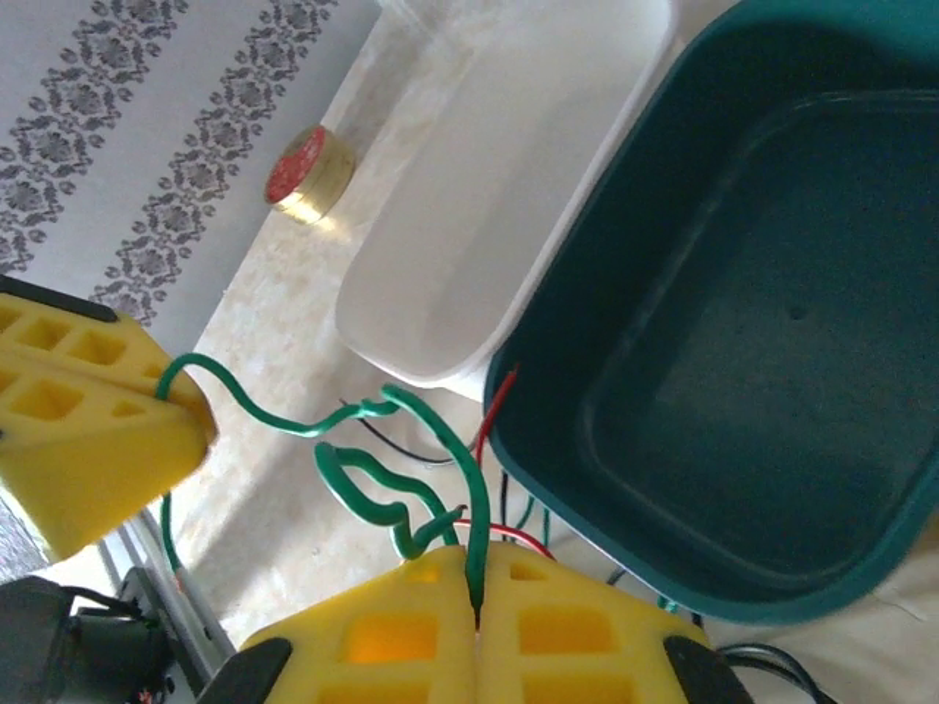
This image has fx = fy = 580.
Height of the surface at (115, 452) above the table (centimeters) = 20.5
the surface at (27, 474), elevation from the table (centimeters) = 21.8
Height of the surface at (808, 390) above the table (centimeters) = 0.0
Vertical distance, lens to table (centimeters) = 24.9
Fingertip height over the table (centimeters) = 17.1
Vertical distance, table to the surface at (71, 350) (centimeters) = 21.7
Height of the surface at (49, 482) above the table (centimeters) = 21.3
